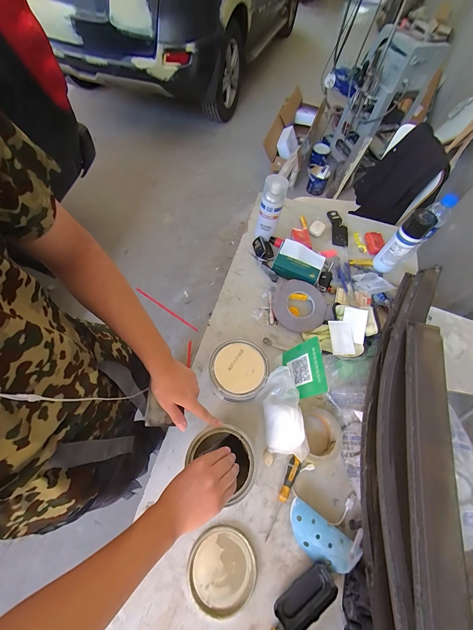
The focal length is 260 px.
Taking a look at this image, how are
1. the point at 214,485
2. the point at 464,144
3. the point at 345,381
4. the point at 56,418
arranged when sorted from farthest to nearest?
the point at 464,144 → the point at 345,381 → the point at 214,485 → the point at 56,418

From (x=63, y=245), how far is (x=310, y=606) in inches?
27.52

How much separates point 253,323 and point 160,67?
204.4cm

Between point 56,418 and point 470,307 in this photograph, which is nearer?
point 56,418

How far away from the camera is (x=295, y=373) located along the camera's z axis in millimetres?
568

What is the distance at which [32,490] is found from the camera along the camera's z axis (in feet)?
1.109

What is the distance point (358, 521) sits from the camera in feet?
1.634

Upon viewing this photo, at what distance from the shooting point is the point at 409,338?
587 mm

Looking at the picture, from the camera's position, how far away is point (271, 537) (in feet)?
1.593

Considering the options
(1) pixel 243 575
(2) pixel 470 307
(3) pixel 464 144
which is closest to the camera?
(1) pixel 243 575

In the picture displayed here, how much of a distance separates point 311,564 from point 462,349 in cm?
103.0

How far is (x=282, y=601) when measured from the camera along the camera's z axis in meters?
0.439

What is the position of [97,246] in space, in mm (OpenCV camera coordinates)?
(-212, -104, 391)

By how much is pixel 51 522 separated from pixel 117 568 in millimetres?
159

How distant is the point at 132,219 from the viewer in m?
1.718

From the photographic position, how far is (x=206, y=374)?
0.619m

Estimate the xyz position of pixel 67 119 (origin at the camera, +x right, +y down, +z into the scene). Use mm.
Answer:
(-687, -797, 1044)

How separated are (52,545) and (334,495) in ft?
3.764

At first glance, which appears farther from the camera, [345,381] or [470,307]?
[470,307]

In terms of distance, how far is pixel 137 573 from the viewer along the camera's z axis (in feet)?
1.018

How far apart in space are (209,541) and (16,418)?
0.417 m

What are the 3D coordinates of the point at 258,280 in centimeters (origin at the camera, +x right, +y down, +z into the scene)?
(6.5, -10.0, 75.3)

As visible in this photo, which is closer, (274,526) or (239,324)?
(274,526)
